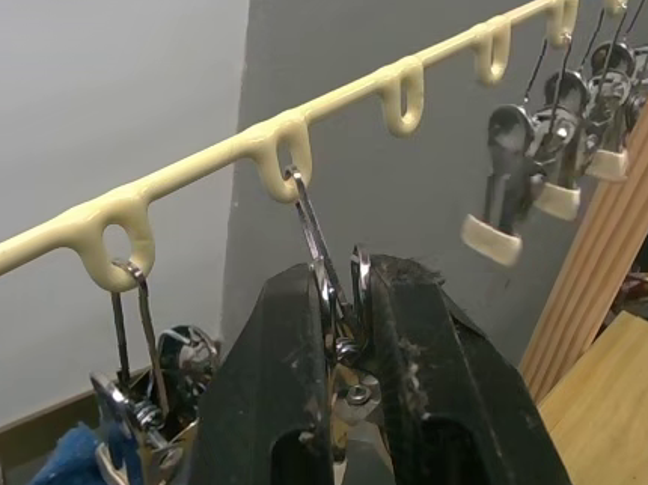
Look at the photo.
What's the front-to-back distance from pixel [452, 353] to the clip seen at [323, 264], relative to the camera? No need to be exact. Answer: Roughly 1in.
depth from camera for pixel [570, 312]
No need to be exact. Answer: The camera is 19in from pixel [570, 312].
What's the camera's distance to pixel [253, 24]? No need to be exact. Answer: The depth is 37in.
